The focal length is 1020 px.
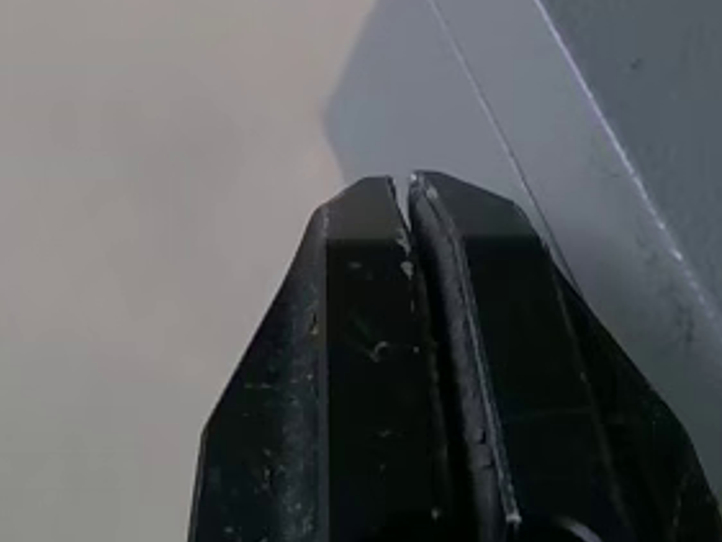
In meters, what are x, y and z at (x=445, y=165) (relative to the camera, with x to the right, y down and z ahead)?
(0.009, -0.012, 0.114)

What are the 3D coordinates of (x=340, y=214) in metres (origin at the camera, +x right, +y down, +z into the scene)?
(-0.002, -0.005, 0.087)

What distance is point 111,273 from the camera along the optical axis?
130 mm

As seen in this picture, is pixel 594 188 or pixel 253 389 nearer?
pixel 253 389

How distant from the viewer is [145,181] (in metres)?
0.136

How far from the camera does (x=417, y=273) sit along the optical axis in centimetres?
8.1

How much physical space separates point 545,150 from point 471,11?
0.66 inches

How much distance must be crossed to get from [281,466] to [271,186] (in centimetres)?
8.1

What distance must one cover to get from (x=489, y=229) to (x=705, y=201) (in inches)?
0.80

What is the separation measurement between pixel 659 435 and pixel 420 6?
0.059 m

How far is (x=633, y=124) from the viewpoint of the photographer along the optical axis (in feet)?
0.299

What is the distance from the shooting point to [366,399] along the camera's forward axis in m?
0.066

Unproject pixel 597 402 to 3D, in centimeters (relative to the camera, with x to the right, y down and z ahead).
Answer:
(1.6, 0.8, 7.0)

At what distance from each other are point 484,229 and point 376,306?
0.64 inches

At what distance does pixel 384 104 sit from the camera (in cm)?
12.6

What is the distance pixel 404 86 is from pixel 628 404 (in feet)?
0.192

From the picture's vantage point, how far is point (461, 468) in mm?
65

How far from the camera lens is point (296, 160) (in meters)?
0.143

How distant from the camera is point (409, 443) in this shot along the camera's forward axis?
64mm
